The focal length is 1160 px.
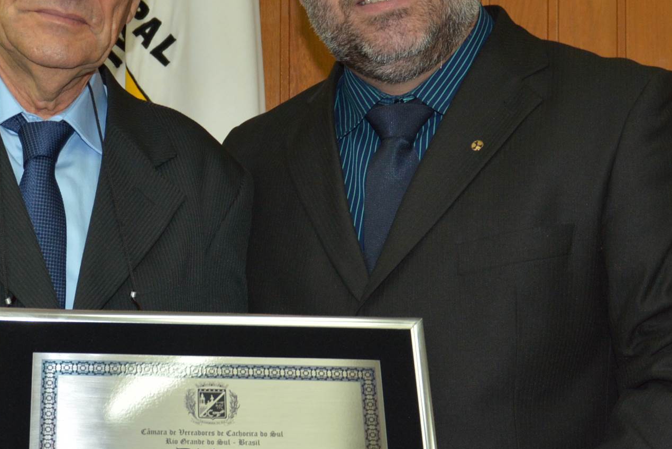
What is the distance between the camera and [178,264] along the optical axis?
199 centimetres

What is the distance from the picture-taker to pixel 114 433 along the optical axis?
5.20 ft

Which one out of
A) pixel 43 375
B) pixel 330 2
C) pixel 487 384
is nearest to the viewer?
pixel 43 375

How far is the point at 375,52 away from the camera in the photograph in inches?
86.1

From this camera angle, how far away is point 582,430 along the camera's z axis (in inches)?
77.1

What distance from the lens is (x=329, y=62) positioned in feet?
11.5

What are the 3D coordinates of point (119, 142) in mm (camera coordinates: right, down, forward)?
(-384, -145, 2042)

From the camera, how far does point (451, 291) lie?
193cm

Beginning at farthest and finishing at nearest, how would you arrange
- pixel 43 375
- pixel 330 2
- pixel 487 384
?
1. pixel 330 2
2. pixel 487 384
3. pixel 43 375

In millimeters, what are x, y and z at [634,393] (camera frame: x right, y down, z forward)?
(469, 267, 1876)

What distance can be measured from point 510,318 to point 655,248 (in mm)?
259

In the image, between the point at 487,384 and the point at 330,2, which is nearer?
the point at 487,384

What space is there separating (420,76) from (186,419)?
92 cm

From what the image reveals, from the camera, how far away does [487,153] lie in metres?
2.02

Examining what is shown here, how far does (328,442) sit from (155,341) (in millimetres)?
285

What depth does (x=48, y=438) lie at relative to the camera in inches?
61.6

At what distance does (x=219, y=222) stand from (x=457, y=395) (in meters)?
0.53

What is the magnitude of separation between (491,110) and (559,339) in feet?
1.38

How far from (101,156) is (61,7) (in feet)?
0.88

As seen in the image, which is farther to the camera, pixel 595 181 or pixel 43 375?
pixel 595 181

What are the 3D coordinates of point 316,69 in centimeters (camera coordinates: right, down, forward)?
(-6, -47, 350)

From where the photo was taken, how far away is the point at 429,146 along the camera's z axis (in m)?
2.06
